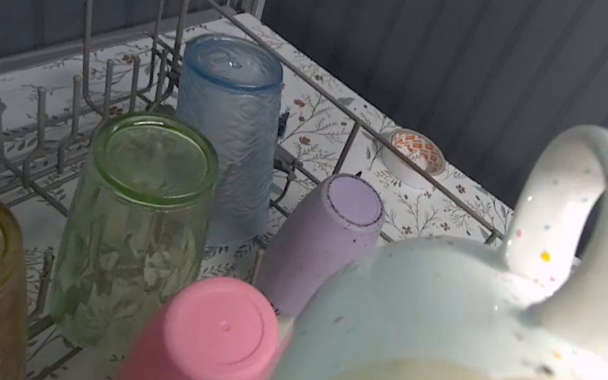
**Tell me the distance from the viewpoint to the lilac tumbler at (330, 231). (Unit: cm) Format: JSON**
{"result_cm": 34.7}

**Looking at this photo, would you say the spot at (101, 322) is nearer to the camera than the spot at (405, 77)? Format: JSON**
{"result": true}

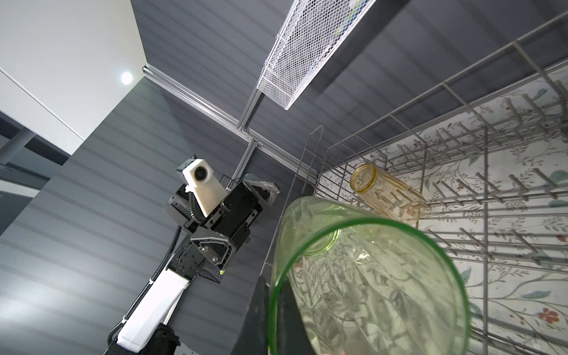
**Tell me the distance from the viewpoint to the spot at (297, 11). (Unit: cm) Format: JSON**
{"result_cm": 39.5}

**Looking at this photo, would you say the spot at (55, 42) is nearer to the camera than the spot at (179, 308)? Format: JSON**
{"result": false}

